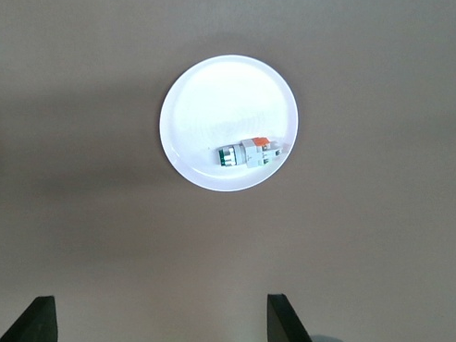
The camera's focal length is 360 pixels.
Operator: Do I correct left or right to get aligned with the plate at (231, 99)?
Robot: right
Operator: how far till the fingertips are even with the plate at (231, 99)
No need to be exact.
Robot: 33 cm from the fingertips.
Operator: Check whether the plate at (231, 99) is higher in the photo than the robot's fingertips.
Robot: Yes.
